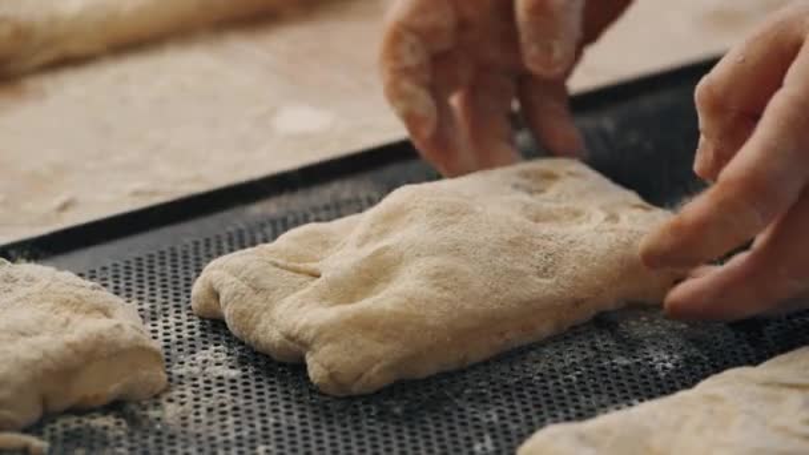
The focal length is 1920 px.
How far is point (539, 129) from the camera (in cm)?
83.8
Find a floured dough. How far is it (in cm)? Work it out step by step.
Location: (439, 276)
Edge pixels: (196, 311), (667, 216)
Size in pixels = sqrt((667 - 196)^2 + (311 - 216)^2) = 480 px
True size ≈ 17.0 cm
Distance from the camera = focal length * true size / size in pixels = 1920 * 17.0 / 480 = 68.0 cm
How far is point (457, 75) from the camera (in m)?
0.817
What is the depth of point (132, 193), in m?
0.822
